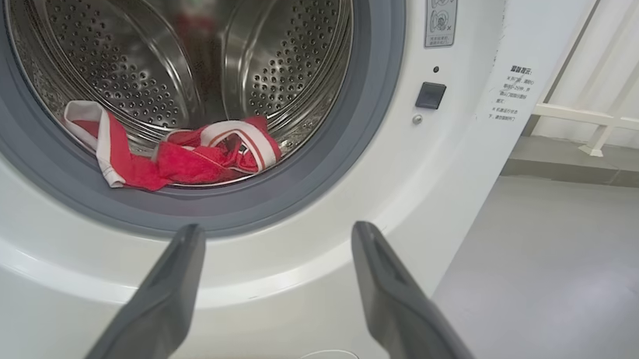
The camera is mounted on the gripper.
Along the viewing direction, how far away is the spot at pixel <113, 149> (meters)? Roughly is fine. Format: JSON

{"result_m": 0.36}

The spot at pixel <29, 84> and the spot at pixel <188, 254>: distance (meters)? Roughly is fine. Format: JSON

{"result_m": 0.33}

From the camera's point of view, which is nearer: the spot at pixel <33, 250> or the spot at pixel <313, 98>? Format: JSON

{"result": "spot at pixel <33, 250>"}

Depth estimate for the spot at pixel <29, 84>, please. [meters] Roughly is fine. Format: JSON

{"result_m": 0.31}

Estimate the camera's range to the spot at pixel <556, 217>. [meters] Roughly is fine. Format: JSON

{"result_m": 1.28}

What distance is the spot at pixel <513, 347> from the camera at (meters)? Roughly is fine. Format: JSON

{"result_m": 0.76}

For this image, determine the depth of the spot at pixel <188, 254>. [meters] Roughly is fine. Format: JSON

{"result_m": 0.09}

